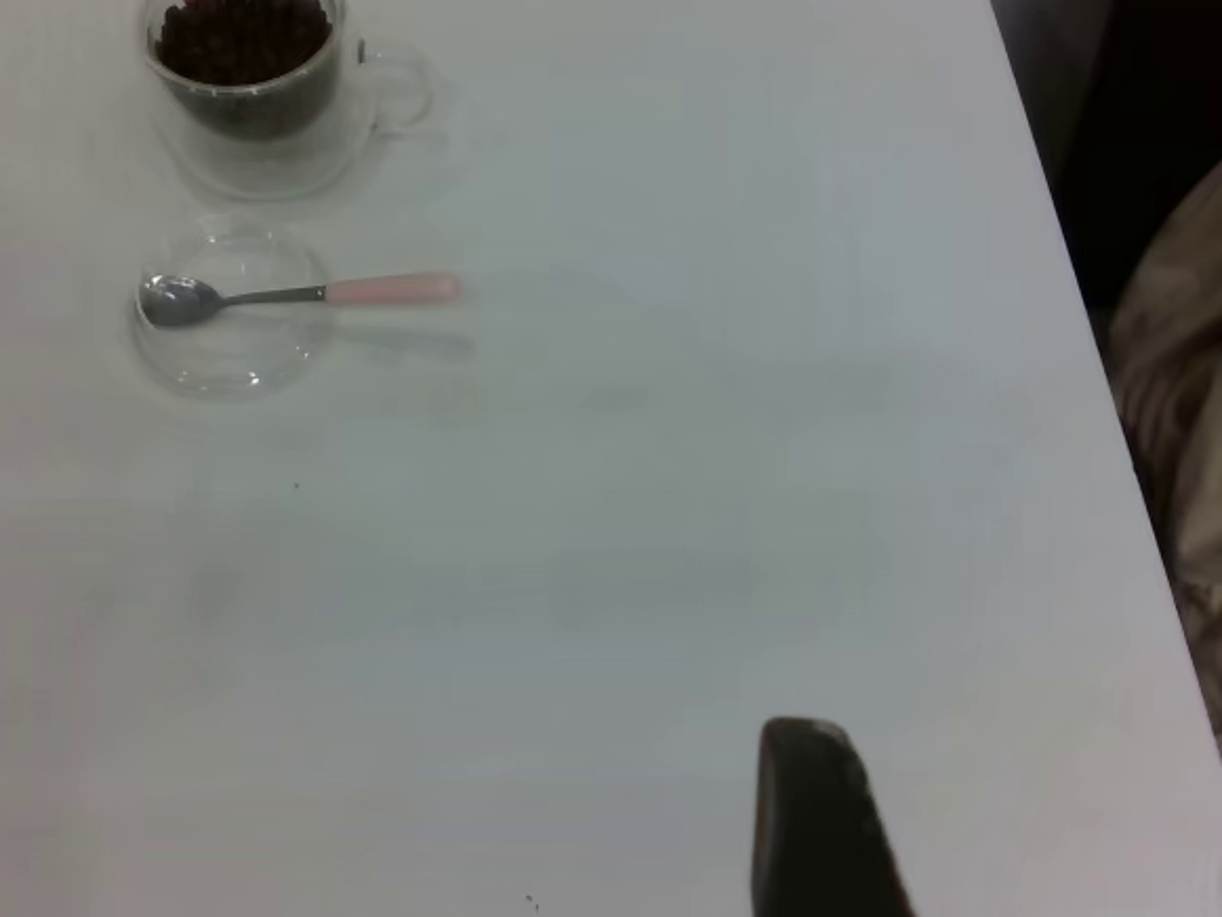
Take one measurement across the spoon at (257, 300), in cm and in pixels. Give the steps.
Actual size ≈ 13.0 cm
Endpoints: (139, 300), (442, 300)
Size in pixels = 442 - 139 = 303 px
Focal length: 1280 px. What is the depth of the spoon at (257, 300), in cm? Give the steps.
Distance = focal length * actual size / size in pixels = 1280 * 13.0 / 303 = 54.9 cm
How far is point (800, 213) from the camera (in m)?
0.583
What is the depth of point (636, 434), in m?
0.529
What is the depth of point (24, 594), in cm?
49.5
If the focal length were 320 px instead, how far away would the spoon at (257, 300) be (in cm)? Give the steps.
Distance = focal length * actual size / size in pixels = 320 * 13.0 / 303 = 13.7 cm
